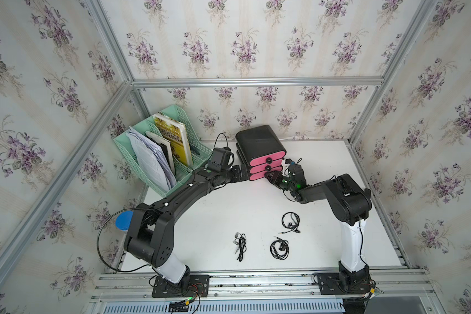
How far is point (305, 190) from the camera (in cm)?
77.2
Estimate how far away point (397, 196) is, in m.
0.927
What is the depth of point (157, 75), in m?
0.954
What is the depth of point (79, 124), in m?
0.700
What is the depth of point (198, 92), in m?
1.029
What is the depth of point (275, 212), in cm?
93.9
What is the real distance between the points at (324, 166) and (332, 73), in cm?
47.1
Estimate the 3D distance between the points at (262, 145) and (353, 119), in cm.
58.8
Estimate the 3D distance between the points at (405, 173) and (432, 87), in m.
0.354
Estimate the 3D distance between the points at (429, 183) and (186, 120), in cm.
107.9
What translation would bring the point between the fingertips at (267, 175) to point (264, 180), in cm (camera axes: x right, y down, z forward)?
-1.3, 2.7, 1.2
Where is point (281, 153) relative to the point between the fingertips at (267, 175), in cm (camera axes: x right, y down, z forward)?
5.9, -10.9, -7.7
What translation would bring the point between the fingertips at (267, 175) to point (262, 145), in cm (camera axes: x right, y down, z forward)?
-2.8, -15.1, -3.9
